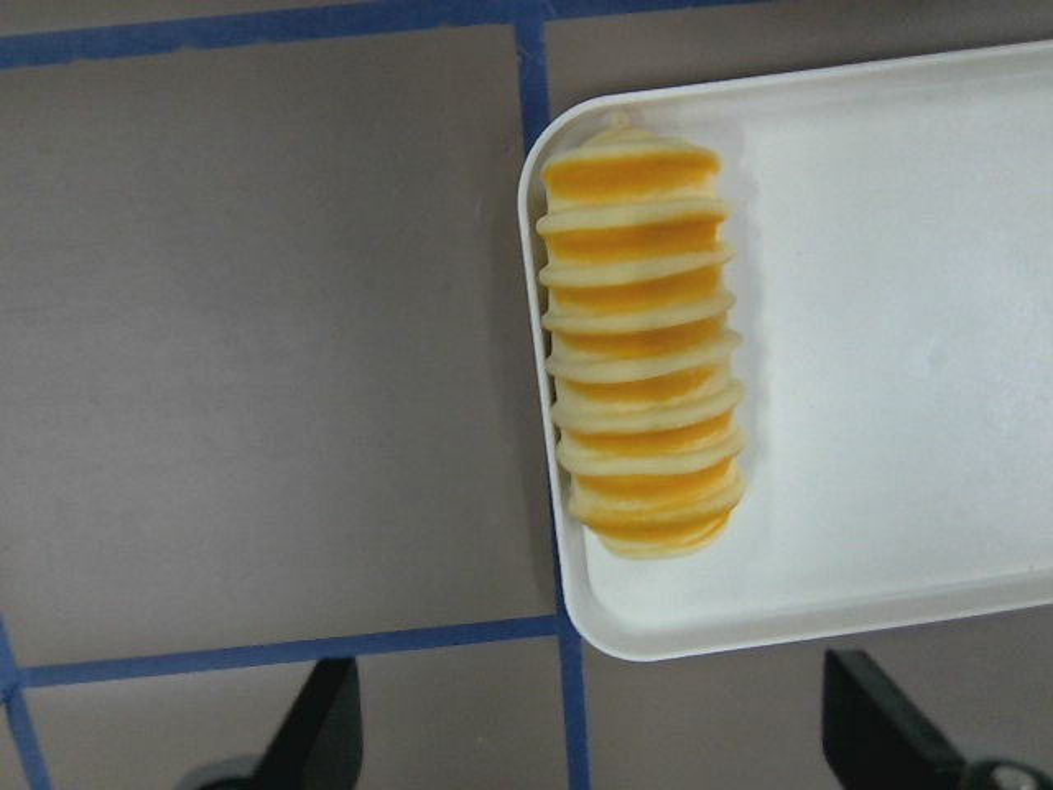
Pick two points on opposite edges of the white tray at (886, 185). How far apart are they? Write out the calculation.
Physical span ≈ 22.5 cm
Opposite edges: (779, 76), (845, 632)
Span in the image = √((845 − 779)² + (632 − 76)²) = 560 px
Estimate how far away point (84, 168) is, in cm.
26.5
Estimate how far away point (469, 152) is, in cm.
27.0
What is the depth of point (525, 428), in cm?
30.0
